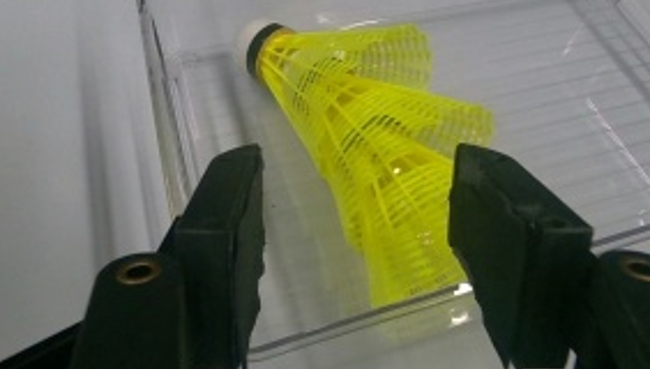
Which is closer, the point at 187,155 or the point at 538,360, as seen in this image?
the point at 538,360

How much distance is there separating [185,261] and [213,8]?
211 millimetres

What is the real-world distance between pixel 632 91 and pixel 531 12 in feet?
0.218

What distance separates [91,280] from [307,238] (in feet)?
0.264

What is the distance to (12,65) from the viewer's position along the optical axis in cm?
22.2

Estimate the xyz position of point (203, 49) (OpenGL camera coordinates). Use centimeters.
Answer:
(-5.8, 6.5, -23.6)

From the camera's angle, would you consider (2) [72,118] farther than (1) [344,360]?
Yes

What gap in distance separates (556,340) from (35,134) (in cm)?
20.8

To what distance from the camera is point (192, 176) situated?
205mm

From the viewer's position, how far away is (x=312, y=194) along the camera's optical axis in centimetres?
20.6

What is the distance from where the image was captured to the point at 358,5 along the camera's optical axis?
0.861 feet

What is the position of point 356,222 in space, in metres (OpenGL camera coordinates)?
(0.010, -0.012, -0.162)

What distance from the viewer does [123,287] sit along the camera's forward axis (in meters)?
0.062

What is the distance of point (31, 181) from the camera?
0.647ft

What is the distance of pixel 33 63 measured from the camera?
0.733ft

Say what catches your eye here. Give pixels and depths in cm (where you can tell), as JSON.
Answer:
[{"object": "yellow shuttlecock", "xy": [369, 141], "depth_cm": 16.3}, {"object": "clear tray", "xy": [635, 107]}]

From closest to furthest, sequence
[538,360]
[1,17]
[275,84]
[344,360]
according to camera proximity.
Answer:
[538,360], [344,360], [275,84], [1,17]

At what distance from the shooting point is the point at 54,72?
222mm
